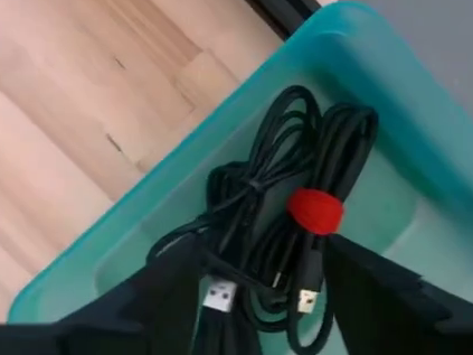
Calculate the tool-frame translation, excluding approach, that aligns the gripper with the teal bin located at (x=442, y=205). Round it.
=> 12 cm right / 3 cm down.
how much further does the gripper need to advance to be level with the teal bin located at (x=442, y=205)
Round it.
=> About 10 cm.
